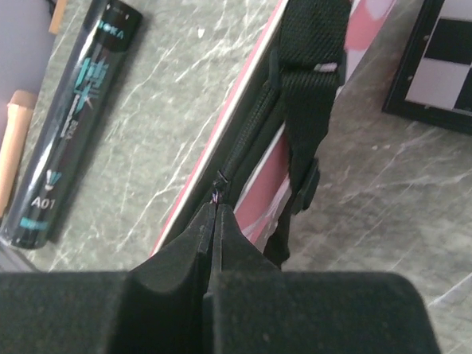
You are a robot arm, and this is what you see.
What is the maximum extent of the black tube? Report lengths in inches. A rough figure will do.
Answer: ~15in
Depth estimate for the black tube, please. Report lengths in inches. A rough figure will do.
Answer: ~18in
